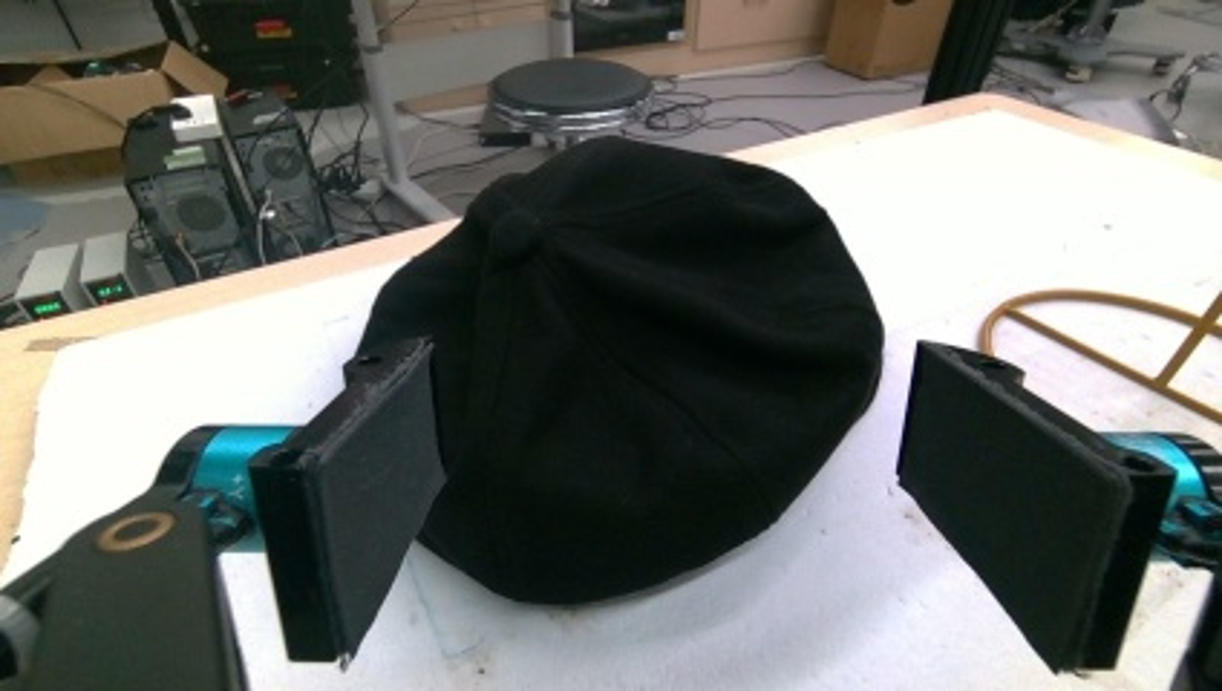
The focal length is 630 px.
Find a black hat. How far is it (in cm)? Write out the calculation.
Location: (638, 300)
Edges: (542, 166), (706, 562)
Apparent size = √((706 − 542)² + (562 − 166)²) = 429 px
Actual size ≈ 16.5 cm
Distance = focal length × actual size ÷ apparent size = 630 × 16.5 ÷ 429 = 24.2 cm
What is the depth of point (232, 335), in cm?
34.5
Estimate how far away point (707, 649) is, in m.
0.211
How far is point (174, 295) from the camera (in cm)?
40.1
